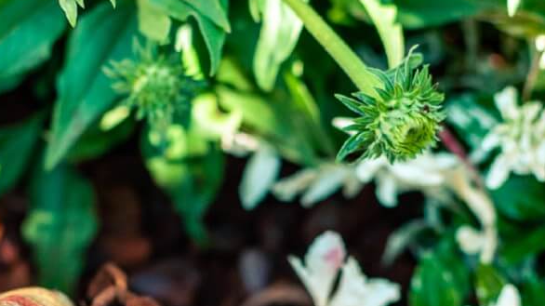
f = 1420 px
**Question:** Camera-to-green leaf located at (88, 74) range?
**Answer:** 519 mm

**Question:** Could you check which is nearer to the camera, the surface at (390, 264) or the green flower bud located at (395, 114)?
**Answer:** the green flower bud located at (395, 114)

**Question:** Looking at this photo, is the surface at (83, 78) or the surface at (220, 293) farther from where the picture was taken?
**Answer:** the surface at (220, 293)

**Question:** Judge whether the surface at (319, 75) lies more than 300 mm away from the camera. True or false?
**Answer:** true

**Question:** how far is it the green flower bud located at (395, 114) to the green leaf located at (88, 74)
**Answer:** 147 mm

